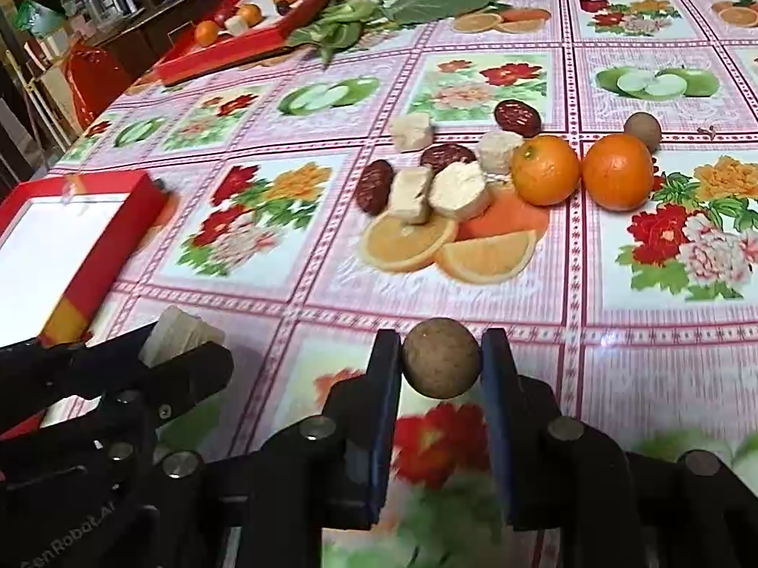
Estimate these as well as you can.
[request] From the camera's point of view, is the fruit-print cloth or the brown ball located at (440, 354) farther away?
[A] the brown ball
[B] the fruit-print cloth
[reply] [B] the fruit-print cloth
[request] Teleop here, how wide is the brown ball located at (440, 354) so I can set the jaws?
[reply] 19 mm
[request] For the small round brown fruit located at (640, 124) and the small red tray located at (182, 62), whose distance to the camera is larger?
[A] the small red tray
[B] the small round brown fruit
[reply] [A] the small red tray
